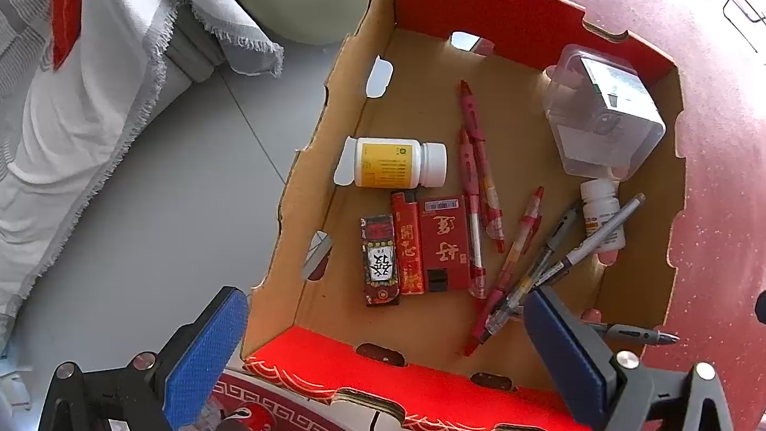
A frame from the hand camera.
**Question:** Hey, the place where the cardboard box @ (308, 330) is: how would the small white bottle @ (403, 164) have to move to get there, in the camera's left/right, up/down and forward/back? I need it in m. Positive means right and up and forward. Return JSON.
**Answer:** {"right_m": -0.070, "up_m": -0.121, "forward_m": 0.019}

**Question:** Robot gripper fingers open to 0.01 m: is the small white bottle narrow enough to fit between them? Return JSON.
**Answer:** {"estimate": false}

